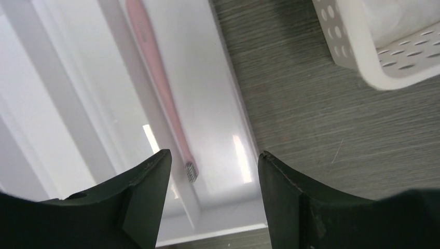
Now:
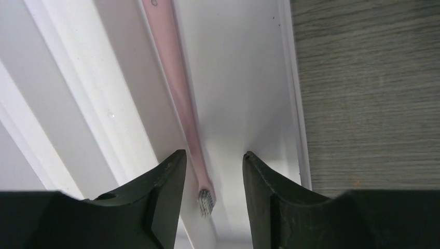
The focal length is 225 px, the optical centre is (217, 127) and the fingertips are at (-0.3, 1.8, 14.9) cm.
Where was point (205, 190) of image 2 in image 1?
[189, 162]
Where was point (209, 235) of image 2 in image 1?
[194, 199]
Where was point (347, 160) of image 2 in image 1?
[274, 124]
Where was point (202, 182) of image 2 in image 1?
[187, 158]
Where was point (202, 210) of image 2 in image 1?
[189, 175]
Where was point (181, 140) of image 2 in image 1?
[168, 132]
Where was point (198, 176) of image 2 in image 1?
[183, 154]
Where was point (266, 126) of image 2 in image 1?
[223, 110]
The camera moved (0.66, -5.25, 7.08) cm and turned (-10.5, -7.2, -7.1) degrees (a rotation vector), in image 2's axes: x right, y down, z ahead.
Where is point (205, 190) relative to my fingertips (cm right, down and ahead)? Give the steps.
Same point in image 1: (189, 162)
Lens distortion: small
With the camera's turn undone = (189, 162) rotated by (10.5, 7.2, 7.1) degrees = (216, 119)
Parallax in y = 119 - 190 = -71 px
Pixels from centre = 119 - 127 = -8 px
Depth = (focal length · move down - pixels from centre · move ahead) / parallax = (225 · (-5.25) - (-8) · 7.08) / (-71) = (-1181.25 - (-56.64)) / (-71) = -1124.61 / (-71) = 15.8 cm
Right of the camera = (x - centre x) · depth / focal length = (205 - 217) · 15.8 / 225 = -0.8 cm
Down from the camera = (y - centre y) · depth / focal length = (190 - 127) · 15.8 / 225 = 4.4 cm
Offset = (right, down, depth) - fingertips = (-0.8, 4.4, 15.8) - (-0.3, 1.8, 14.9) = (-0.5, 2.6, 0.9) cm
Between the fingers? no
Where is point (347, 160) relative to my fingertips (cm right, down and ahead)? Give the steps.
Same point in image 1: (274, 124)
Lens distortion: small
With the camera's turn undone = (274, 124) rotated by (10.5, 7.2, 7.1) degrees = (309, 91)
Parallax in y = 91 - 160 = -69 px
Pixels from centre = 91 - 127 = -36 px
Depth = (focal length · move down - pixels from centre · move ahead) / parallax = (225 · (-5.25) - (-36) · 7.08) / (-69) = (-1181.25 - (-254.88)) / (-69) = -926.37 / (-69) = 13.4 cm
Right of the camera = (x - centre x) · depth / focal length = (347 - 217) · 13.4 / 225 = 7.7 cm
Down from the camera = (y - centre y) · depth / focal length = (160 - 127) · 13.4 / 225 = 2.0 cm
Offset = (right, down, depth) - fingertips = (7.7, 2.0, 13.4) - (-0.3, 1.8, 14.9) = (8.0, 0.2, -1.5) cm
Between the fingers? no
